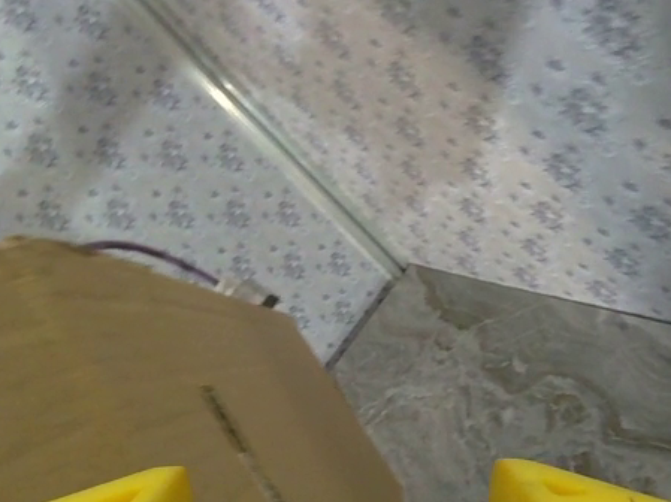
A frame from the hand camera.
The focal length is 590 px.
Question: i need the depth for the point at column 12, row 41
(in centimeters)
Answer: 75.0 cm

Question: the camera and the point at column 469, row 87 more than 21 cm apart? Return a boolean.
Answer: true

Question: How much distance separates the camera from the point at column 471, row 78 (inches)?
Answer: 19.9 in

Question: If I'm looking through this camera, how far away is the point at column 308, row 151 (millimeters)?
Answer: 901 mm

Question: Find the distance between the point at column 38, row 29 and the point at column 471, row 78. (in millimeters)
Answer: 583 mm

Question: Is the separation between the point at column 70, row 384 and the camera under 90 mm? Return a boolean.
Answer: false

